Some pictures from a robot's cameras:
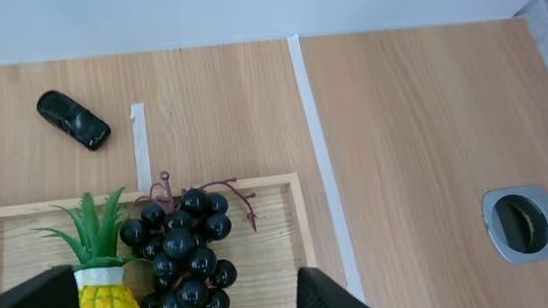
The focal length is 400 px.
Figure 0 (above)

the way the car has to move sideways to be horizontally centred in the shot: right.
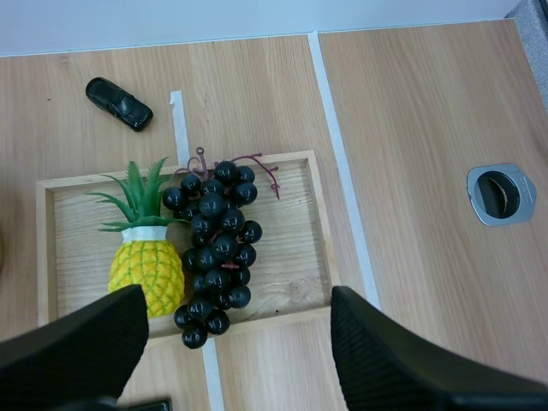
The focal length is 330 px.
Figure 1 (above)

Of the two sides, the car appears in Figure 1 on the left.
